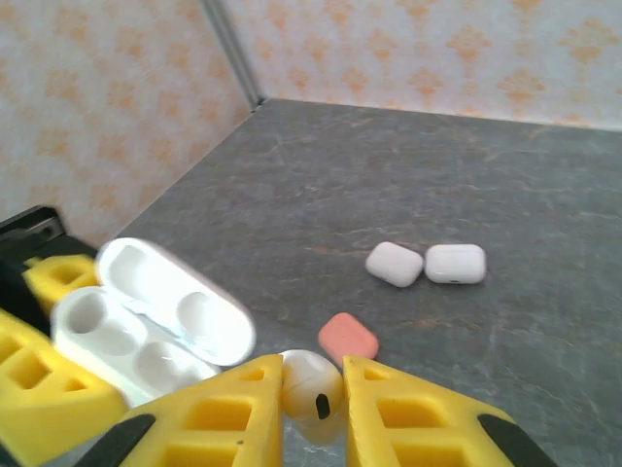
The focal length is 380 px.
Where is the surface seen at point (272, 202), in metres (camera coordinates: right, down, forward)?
(-0.065, -0.042, 0.588)

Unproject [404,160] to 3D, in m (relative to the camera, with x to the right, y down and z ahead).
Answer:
(0.132, -0.103, 0.557)

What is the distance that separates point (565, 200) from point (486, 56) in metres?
0.238

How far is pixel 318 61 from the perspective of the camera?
28.55 inches

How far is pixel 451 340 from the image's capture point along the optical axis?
35.8 centimetres

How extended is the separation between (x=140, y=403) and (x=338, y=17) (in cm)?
65.8

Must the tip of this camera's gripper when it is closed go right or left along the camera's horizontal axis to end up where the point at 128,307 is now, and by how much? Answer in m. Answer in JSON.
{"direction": "left", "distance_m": 0.065}

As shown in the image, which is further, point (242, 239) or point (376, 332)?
point (242, 239)

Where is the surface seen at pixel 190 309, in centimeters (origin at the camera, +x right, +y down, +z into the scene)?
(-4.2, 2.7, 12.9)

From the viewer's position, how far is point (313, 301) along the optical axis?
438 millimetres

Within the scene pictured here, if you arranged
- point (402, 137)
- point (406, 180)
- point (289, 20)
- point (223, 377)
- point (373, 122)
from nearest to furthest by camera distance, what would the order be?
point (223, 377)
point (406, 180)
point (402, 137)
point (373, 122)
point (289, 20)

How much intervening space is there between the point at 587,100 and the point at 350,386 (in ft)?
1.897

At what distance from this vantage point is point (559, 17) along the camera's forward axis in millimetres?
448

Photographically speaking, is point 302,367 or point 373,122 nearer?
point 302,367

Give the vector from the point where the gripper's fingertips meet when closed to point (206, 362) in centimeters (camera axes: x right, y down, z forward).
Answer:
(-3.8, 1.0, 3.7)

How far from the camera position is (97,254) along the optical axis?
0.526ft

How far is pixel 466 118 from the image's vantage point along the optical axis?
57.9cm

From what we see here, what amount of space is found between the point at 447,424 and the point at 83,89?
0.764 meters

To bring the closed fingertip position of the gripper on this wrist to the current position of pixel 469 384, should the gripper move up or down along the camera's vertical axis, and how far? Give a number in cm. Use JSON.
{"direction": "down", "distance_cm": 9.8}

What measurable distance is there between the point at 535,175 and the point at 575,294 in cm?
17.0

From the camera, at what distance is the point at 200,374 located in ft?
0.422

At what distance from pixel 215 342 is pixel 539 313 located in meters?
0.328

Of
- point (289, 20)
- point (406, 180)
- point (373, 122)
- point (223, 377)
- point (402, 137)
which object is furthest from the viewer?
point (289, 20)

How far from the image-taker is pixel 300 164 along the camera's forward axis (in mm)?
633

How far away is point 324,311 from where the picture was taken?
0.424 m

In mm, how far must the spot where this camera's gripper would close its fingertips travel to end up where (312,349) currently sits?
316

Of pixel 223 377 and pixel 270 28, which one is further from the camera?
pixel 270 28
